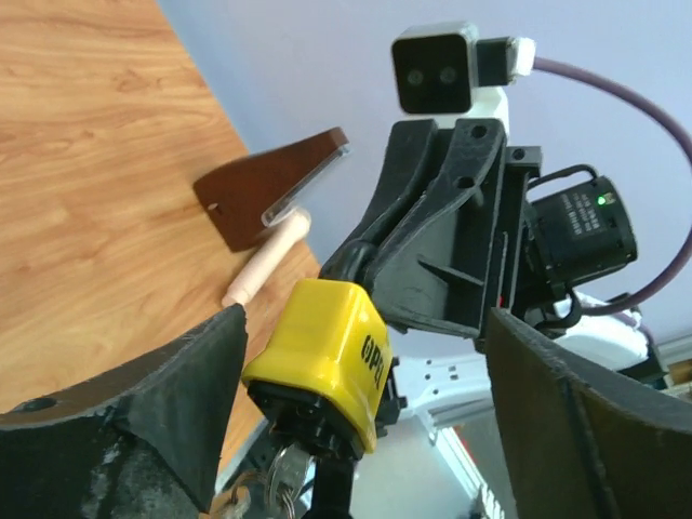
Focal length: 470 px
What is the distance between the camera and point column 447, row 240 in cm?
19.7 centimeters
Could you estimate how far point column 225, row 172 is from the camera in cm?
59.7 centimeters
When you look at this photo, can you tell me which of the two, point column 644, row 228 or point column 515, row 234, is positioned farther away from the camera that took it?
point column 644, row 228
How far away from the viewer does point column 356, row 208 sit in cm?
80.6 centimeters
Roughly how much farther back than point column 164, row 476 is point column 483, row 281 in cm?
10.8 centimeters
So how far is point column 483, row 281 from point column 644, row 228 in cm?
59.5 centimeters
